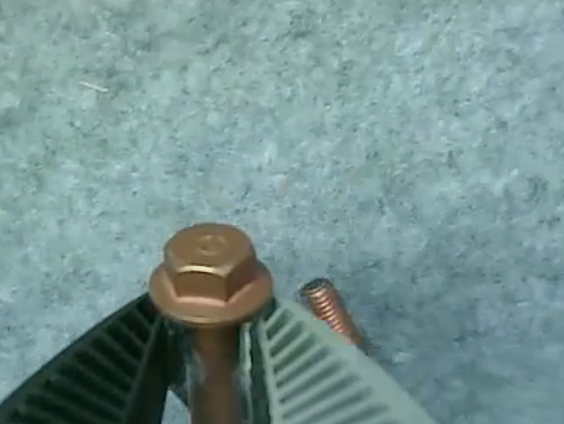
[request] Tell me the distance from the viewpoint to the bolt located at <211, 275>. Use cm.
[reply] 11 centimeters
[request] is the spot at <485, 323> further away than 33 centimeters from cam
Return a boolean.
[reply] false
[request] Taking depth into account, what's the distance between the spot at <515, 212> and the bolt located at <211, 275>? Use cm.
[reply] 11 centimeters
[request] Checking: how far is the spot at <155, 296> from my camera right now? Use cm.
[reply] 11 centimeters
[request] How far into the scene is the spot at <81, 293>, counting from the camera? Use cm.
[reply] 19 centimeters
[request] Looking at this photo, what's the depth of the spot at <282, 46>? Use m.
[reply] 0.17 meters
